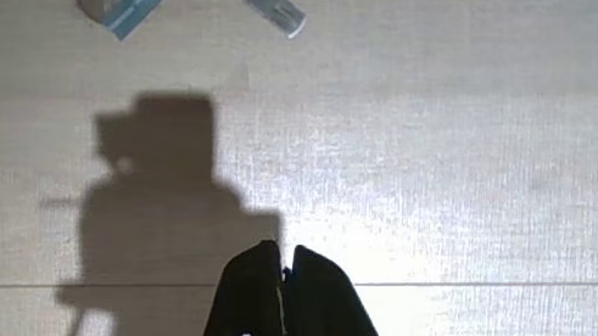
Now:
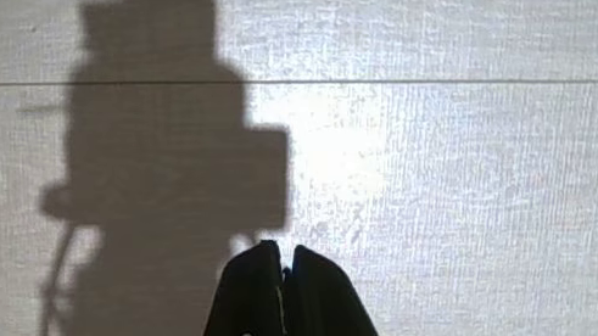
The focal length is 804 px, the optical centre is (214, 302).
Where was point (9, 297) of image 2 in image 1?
out of view
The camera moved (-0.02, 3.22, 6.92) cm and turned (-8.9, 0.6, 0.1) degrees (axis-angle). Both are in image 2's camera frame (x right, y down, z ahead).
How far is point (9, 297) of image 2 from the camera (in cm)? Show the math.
Same point in image 1: out of view, so can't triangulate
Depth by eye: about 50.4 cm
